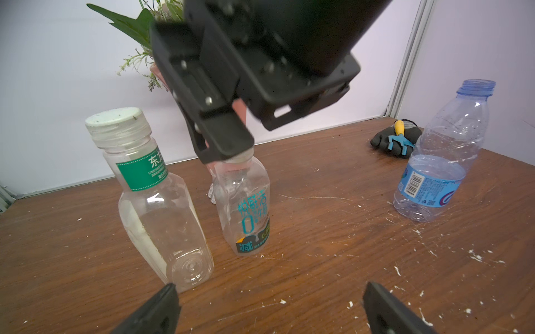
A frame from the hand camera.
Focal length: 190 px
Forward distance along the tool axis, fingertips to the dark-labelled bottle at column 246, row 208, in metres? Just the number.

0.132

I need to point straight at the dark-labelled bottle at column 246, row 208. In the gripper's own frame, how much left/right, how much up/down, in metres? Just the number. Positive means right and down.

(-0.026, 0.044)

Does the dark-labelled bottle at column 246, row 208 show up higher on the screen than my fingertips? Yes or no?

yes

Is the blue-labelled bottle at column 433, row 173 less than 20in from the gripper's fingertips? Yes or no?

yes

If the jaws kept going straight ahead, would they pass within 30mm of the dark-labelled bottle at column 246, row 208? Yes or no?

no

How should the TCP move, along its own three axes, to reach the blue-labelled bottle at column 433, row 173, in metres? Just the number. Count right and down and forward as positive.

(0.234, 0.020, 0.178)

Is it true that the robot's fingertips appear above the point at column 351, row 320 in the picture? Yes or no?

yes

